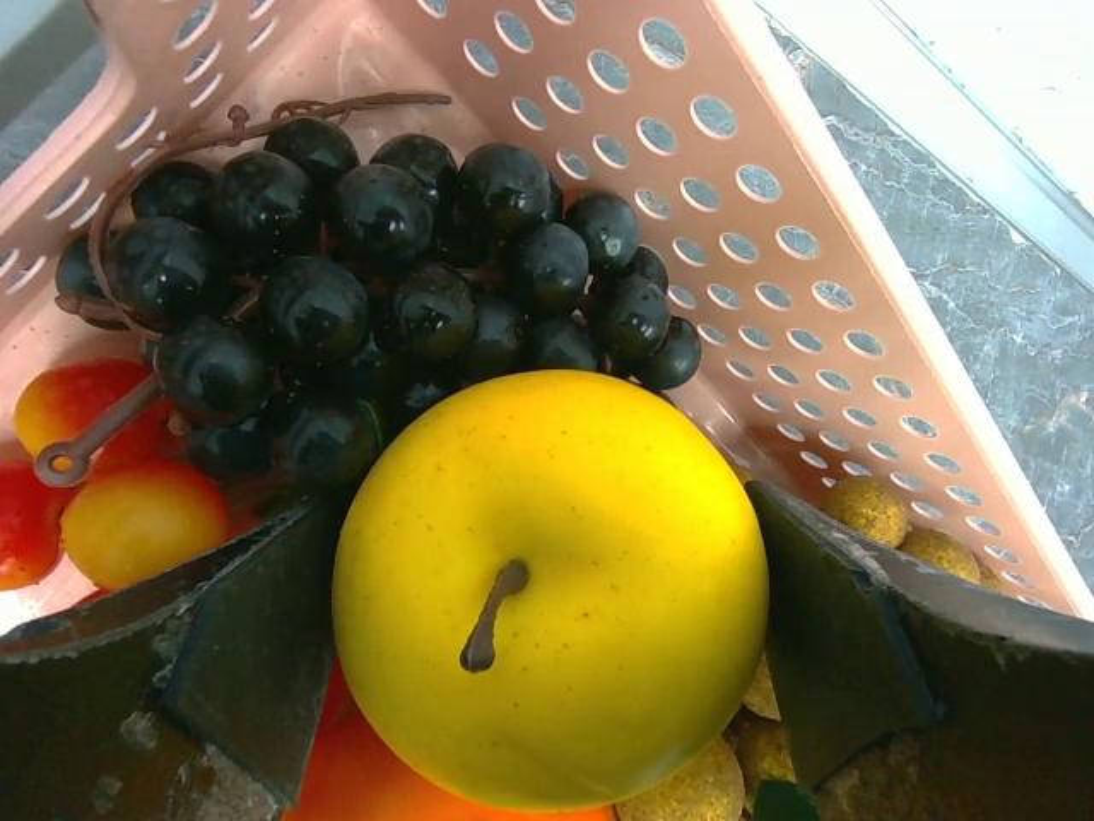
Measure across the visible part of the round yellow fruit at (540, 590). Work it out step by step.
Actual span ≈ 6.9 cm
Opposite edges: (332, 590), (768, 590)
Apparent span = 768 - 332 = 436 px
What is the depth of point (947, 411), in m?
0.142
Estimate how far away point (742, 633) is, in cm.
9.9
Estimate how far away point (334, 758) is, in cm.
13.1
